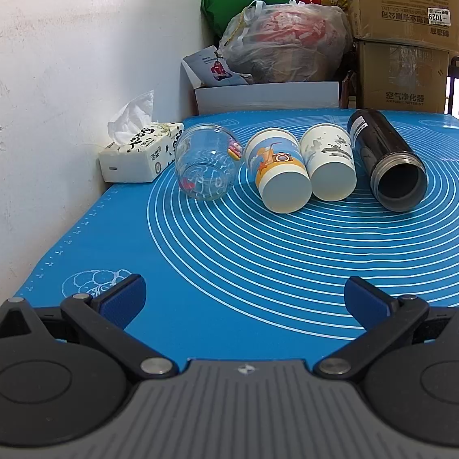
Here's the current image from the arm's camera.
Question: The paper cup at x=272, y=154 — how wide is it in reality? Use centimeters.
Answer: About 5.2 cm

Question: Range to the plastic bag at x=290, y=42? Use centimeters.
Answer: About 67.4 cm

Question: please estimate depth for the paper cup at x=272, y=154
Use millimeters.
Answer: About 306 mm

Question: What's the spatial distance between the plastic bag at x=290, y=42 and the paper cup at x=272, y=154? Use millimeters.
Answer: About 516 mm

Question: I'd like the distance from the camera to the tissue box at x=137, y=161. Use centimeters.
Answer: About 39.0 cm

